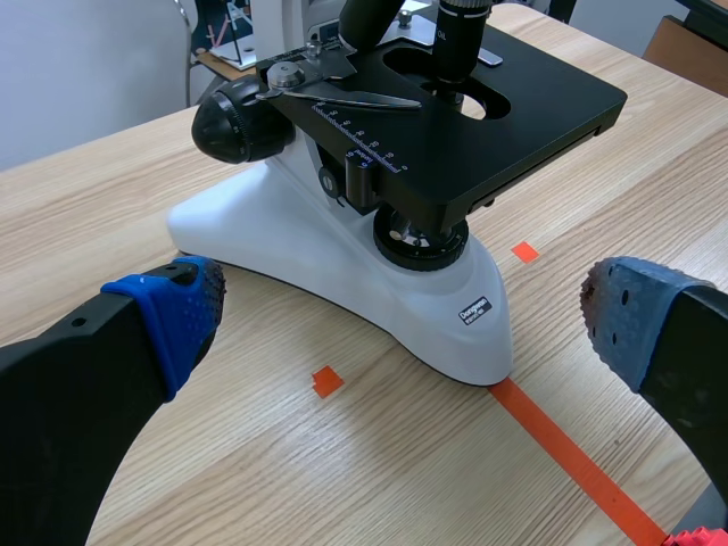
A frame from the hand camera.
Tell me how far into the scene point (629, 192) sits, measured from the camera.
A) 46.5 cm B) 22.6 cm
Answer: A) 46.5 cm
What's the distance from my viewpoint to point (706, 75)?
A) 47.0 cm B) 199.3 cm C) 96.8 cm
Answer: C) 96.8 cm
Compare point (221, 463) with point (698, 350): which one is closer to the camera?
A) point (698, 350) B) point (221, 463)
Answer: A) point (698, 350)
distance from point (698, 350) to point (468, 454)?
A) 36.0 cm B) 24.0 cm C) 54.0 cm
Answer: B) 24.0 cm
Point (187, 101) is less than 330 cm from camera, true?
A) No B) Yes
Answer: B) Yes
